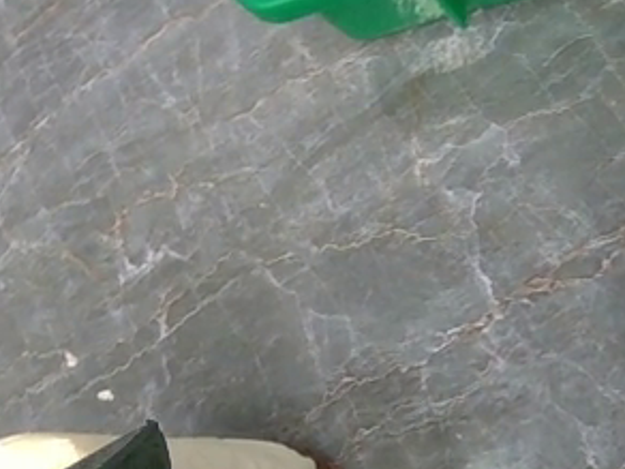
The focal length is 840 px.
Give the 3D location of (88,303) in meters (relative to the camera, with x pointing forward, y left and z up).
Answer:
(0.369, 0.094, -0.030)

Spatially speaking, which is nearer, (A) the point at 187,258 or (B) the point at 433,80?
(B) the point at 433,80

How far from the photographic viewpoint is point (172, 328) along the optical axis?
34.4 centimetres

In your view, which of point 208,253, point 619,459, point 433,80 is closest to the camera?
point 619,459

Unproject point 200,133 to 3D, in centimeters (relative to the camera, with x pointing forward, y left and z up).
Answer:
(35.6, 4.5, 4.0)

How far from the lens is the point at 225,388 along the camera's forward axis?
0.326 metres

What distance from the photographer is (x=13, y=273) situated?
394mm

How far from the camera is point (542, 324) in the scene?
268mm

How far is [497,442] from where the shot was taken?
268mm

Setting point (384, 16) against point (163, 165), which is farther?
point (163, 165)

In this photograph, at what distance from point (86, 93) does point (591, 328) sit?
247 millimetres

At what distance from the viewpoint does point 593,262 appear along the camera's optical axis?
26.4 centimetres

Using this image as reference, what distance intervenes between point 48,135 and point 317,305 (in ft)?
0.537

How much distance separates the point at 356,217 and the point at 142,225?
3.95 inches

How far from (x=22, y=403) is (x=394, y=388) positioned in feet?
0.589

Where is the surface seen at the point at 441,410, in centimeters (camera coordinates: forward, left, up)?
(28.0, -4.4, -6.0)

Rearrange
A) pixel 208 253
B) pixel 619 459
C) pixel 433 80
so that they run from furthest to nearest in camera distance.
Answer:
pixel 208 253 → pixel 433 80 → pixel 619 459

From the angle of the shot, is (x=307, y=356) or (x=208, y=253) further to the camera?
(x=208, y=253)

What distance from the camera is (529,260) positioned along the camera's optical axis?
275 mm

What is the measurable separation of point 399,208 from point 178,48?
0.422 feet

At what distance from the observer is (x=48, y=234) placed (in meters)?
0.388

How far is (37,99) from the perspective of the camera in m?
0.407

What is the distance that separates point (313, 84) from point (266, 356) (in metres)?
0.106
